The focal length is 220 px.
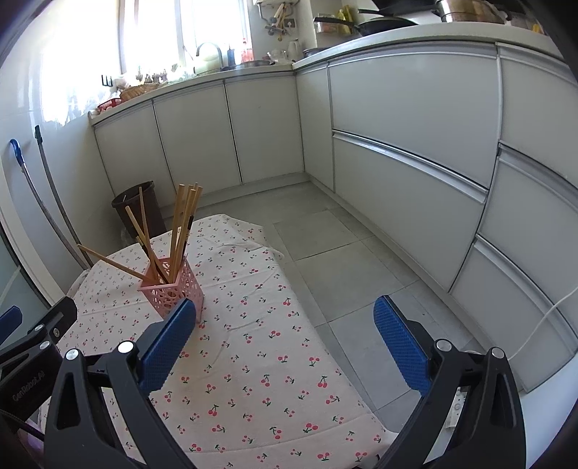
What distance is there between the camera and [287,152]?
1.276m

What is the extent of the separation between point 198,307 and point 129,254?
348 mm

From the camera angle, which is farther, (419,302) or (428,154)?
(419,302)

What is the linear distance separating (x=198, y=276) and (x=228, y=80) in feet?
3.444

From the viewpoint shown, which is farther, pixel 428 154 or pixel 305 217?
pixel 305 217

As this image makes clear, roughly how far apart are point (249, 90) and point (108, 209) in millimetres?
1016

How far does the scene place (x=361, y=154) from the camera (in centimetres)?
75.7

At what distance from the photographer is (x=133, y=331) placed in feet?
1.066

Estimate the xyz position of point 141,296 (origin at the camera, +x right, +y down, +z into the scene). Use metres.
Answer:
(-0.312, 0.126, 0.398)

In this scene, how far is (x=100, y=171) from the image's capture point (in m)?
0.883

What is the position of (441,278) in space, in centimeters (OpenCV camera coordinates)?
(45.7, 11.7, 52.4)

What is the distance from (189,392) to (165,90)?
1.252m

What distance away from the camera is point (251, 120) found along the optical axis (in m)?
1.102

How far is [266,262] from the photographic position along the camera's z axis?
45.7cm

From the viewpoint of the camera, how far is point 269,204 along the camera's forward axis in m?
1.237

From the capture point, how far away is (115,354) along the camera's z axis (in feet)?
0.180

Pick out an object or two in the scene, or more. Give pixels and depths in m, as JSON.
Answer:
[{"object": "chopsticks", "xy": [175, 226], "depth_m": 0.298}]

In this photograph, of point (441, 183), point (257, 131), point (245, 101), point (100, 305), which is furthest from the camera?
point (257, 131)
